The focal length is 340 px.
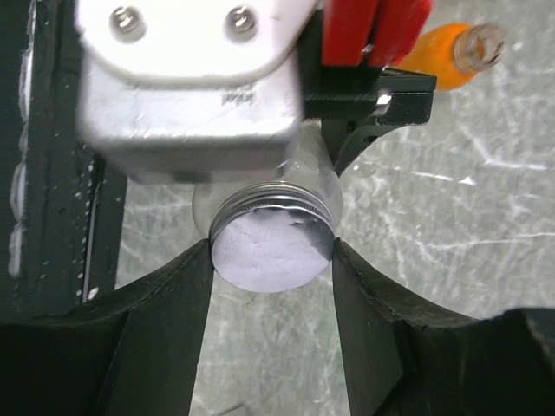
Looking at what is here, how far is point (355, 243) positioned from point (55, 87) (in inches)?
14.65

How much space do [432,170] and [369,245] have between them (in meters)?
0.126

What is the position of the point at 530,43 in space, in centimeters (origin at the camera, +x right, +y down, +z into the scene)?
(31.3, -20.6, 42.9)

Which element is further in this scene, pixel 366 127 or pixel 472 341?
pixel 366 127

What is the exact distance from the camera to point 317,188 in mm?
153

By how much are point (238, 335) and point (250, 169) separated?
39.6 centimetres

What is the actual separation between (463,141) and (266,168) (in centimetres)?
43.7

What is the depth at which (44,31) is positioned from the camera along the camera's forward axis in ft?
1.061

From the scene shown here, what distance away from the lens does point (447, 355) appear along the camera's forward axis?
4.8 cm

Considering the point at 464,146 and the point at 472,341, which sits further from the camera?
the point at 464,146

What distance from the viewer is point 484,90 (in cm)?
42.9

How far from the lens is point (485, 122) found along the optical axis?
1.438 ft

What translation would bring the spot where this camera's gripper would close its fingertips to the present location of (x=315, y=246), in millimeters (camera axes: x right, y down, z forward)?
(18, -1, -6)

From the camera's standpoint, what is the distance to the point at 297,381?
0.462 metres

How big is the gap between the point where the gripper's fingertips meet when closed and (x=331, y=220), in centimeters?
2.9

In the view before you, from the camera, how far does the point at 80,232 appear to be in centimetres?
36.8

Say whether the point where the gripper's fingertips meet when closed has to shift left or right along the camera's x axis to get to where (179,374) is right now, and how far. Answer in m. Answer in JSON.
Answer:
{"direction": "left", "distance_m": 0.026}

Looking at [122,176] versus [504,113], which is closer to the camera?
[122,176]

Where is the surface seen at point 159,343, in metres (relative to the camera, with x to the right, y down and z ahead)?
(-0.031, 0.035, 0.086)

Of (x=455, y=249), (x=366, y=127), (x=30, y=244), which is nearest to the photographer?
(x=366, y=127)

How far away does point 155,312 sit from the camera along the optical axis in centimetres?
8.3

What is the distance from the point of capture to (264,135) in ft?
0.203

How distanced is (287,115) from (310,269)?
10.0 cm

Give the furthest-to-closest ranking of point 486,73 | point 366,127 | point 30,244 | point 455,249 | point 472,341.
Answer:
point 455,249
point 486,73
point 30,244
point 366,127
point 472,341

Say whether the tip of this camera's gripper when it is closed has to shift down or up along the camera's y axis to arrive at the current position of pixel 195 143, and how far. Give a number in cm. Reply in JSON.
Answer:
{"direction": "up", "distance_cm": 3.0}

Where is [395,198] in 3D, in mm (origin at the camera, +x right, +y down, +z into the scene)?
(143, -10, 435)

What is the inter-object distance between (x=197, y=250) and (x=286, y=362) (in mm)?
379
